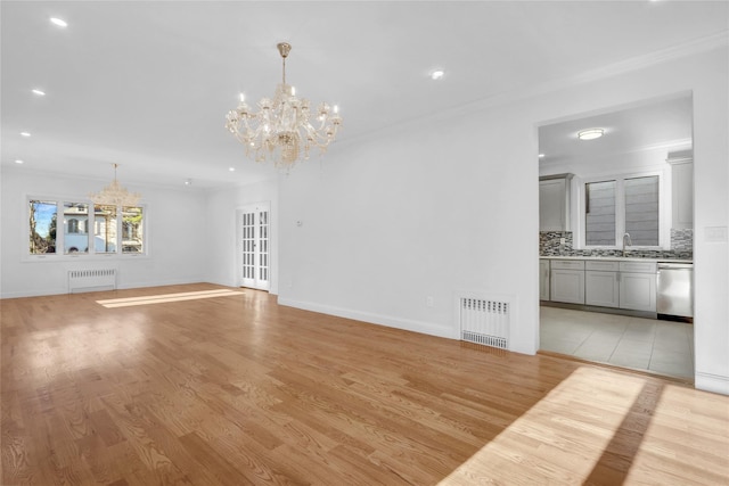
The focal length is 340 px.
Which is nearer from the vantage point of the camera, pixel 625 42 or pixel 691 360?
pixel 625 42

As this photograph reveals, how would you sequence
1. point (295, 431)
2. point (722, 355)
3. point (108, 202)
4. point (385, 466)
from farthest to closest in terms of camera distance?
point (108, 202), point (722, 355), point (295, 431), point (385, 466)

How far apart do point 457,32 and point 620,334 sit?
13.8 ft

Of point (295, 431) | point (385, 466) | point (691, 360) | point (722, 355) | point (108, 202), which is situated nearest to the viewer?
point (385, 466)

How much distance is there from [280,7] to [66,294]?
343 inches

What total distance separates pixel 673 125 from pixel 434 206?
331cm

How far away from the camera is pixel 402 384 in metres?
2.79

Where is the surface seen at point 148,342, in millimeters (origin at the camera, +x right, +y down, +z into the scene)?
(-2577, 1183, 4004)

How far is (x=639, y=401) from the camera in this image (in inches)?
97.6

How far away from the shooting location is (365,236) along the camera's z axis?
498cm

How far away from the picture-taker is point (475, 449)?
191 centimetres

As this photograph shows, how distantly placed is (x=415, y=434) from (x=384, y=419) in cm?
25

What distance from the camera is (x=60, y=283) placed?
7695 millimetres

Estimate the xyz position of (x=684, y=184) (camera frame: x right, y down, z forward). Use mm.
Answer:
(4603, -837, 4832)

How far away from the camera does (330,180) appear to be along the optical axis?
5.49 m

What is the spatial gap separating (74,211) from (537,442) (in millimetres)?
10121

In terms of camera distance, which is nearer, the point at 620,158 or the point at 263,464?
the point at 263,464

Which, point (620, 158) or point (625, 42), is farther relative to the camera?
point (620, 158)

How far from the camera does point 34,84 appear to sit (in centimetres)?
333

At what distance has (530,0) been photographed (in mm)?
2242

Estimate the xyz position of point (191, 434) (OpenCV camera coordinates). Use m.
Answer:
(-1.06, 1.18, 2.06)

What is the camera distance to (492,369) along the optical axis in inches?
122

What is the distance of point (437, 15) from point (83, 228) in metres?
9.40
